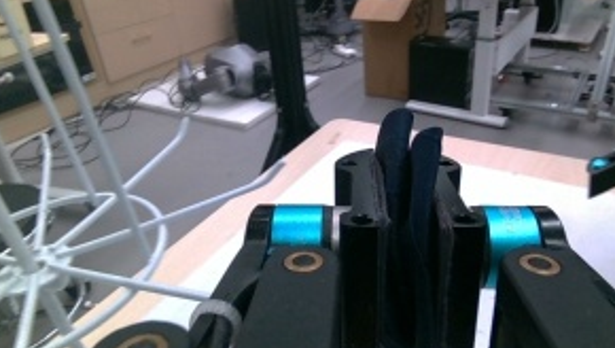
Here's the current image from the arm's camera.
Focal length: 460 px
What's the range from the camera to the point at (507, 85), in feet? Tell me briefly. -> It's roughly 7.9 feet from the lens.
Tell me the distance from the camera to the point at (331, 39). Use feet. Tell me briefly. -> That's 11.3 feet.
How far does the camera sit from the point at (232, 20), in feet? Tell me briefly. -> Maybe 11.0 feet.
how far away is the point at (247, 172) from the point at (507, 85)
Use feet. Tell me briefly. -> Close to 4.9 feet.
